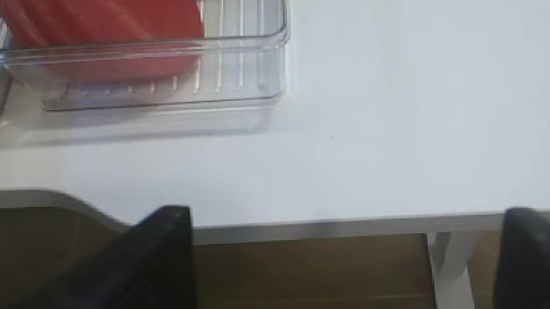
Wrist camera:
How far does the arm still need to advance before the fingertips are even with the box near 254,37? 20.1 cm
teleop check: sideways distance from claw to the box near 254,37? 4.4 cm to the left
